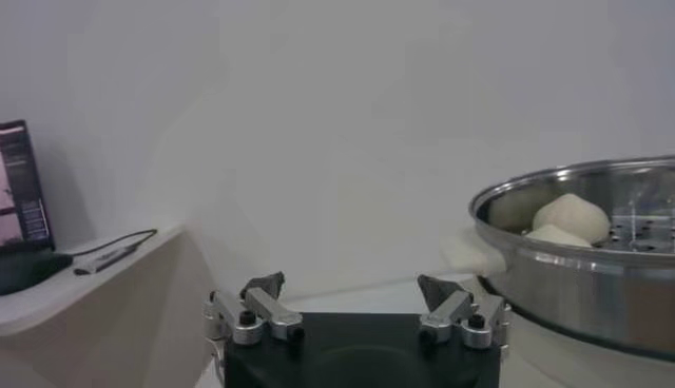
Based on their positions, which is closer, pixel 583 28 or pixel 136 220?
pixel 583 28

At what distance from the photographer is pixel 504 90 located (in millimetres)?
624

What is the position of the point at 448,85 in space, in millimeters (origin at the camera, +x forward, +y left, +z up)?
(631, -200, 199)

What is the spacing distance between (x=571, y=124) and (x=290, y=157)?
0.522 metres

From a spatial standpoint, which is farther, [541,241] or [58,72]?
[58,72]

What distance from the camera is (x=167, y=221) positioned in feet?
2.351

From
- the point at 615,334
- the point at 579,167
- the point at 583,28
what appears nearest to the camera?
the point at 615,334

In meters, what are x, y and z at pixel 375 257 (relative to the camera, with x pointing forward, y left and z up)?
(0.705, -0.075, -0.126)

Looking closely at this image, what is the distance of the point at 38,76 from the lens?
0.673m

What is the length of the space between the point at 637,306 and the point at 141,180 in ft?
2.531

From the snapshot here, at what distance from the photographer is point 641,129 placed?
61.3 centimetres

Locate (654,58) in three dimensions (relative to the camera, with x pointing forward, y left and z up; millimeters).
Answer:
(588, -539, 234)

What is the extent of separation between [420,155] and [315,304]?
0.357 meters

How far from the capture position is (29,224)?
0.671 meters

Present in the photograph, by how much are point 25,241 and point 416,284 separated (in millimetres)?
770

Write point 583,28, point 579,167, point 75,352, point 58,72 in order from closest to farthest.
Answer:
point 579,167
point 583,28
point 58,72
point 75,352

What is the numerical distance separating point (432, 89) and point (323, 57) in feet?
0.686

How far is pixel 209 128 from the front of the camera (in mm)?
674

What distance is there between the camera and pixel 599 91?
60.8 cm

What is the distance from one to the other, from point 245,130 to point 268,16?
21.1 centimetres

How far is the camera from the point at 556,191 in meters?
0.436

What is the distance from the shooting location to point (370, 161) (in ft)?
2.192
